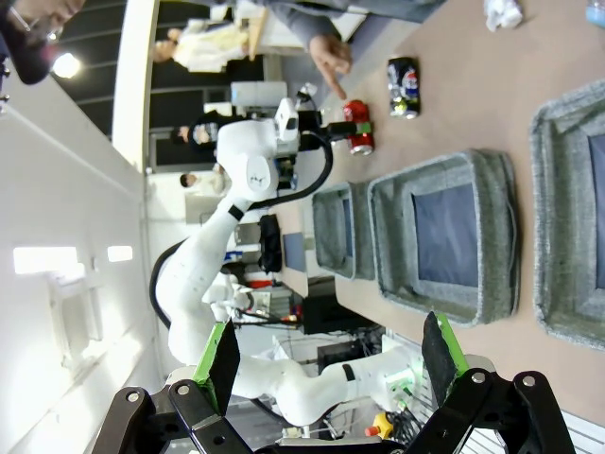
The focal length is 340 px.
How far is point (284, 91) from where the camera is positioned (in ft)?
15.55

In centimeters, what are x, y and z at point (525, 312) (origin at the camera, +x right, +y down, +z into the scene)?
(29.4, 10.2, 37.8)

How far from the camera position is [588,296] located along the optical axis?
0.893 ft

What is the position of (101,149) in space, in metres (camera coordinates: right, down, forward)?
(-2.353, -1.005, 3.562)

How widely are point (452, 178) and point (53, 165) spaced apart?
294.5cm

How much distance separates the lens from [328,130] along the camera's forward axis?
2.433 feet

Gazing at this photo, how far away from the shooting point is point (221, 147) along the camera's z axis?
0.73m

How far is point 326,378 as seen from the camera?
0.88m

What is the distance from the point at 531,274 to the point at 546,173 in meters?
0.15

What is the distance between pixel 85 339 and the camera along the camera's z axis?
2.58m

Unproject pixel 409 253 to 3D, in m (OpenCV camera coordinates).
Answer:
(0.208, 0.035, 0.638)

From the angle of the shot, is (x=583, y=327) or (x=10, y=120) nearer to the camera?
(x=583, y=327)

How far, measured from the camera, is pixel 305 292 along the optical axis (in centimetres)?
202.7

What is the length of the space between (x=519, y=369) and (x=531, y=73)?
1.266 feet

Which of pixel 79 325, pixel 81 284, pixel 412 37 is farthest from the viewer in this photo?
pixel 81 284

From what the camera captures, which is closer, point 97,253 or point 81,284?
point 81,284

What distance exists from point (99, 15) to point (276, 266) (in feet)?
20.28

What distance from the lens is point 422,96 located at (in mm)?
564

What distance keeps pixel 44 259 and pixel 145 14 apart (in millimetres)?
5374

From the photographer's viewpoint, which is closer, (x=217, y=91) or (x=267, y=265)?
(x=267, y=265)

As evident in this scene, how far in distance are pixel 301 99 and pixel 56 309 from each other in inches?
98.07

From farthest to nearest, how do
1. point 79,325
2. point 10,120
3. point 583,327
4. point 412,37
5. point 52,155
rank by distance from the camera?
1. point 79,325
2. point 52,155
3. point 10,120
4. point 412,37
5. point 583,327

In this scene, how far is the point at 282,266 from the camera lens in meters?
2.50
